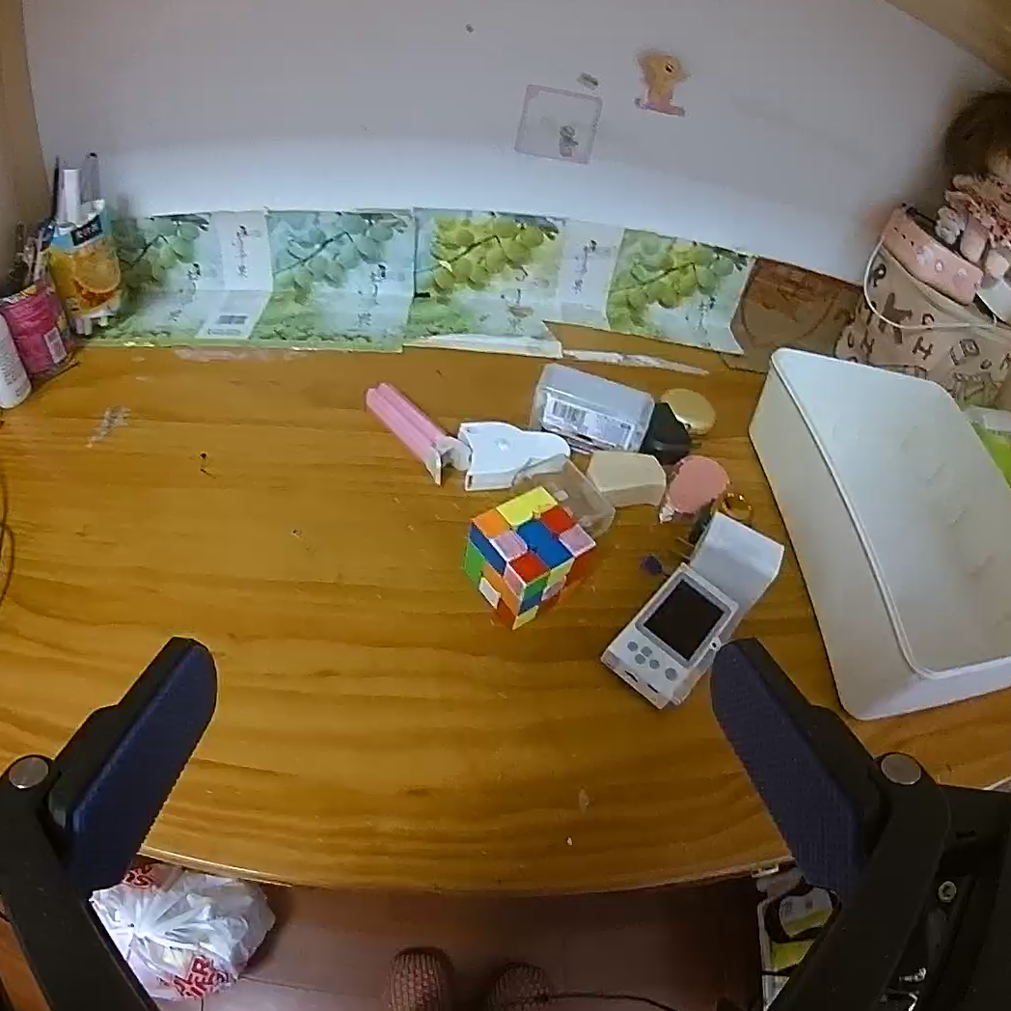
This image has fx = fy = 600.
The span of the colourful puzzle cube near x=529, y=549 from edge to edge is 72 mm.
As for the white box near x=936, y=592 and the colourful puzzle cube near x=529, y=549, the farther away is the white box.
